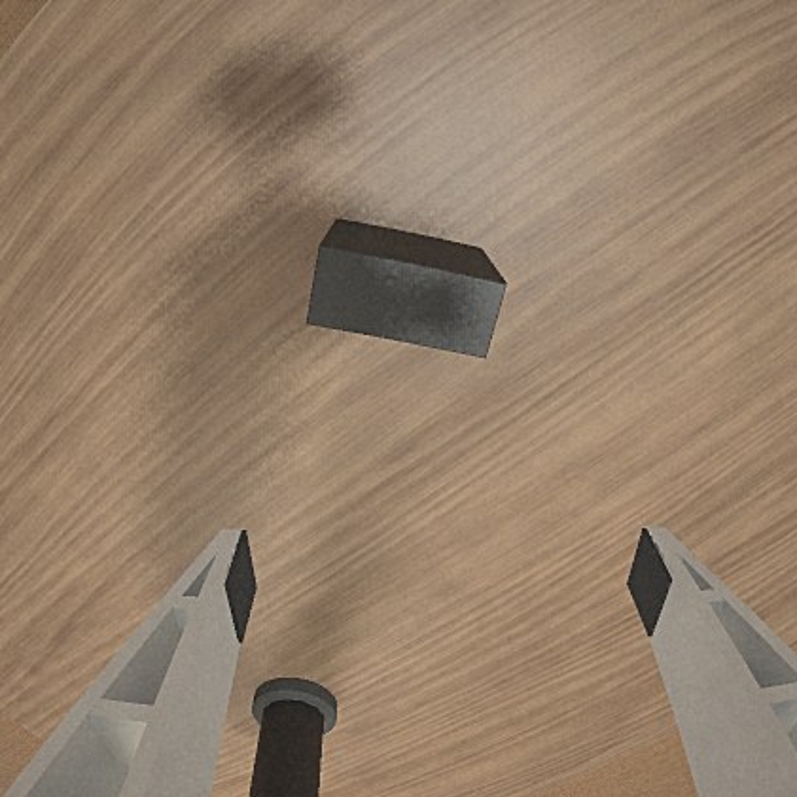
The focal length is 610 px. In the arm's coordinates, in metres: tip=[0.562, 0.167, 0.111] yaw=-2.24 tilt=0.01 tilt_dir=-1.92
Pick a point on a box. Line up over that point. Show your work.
Box: at (406, 288)
Going straight down, the gripper lands at: (415, 294)
Gap right in the picture ~ -0.005 m
Gap up in the picture ~ 0.003 m
Picture right, in the arm's axes = (cos(yaw), sin(yaw)) = (cos(-2.24), sin(-2.24)) = (-0.620, -0.784)
Picture up, in the arm's axes = (-sin(yaw), cos(yaw)) = (0.784, -0.620)
Move = gap right * picture right + gap up * picture up = -0.005 * (-0.620, -0.784) + 0.003 * (0.784, -0.620) = (0.005, 0.002) m
New position = tip + move = (0.562, 0.167) + (0.005, 0.002) = (0.567, 0.169) m
Length of the move = sqrt(0.005**2 + 0.002**2) = 0.005 m
Lined up before moving (within 0.02 m)? 0.005 < 0.02, so yes
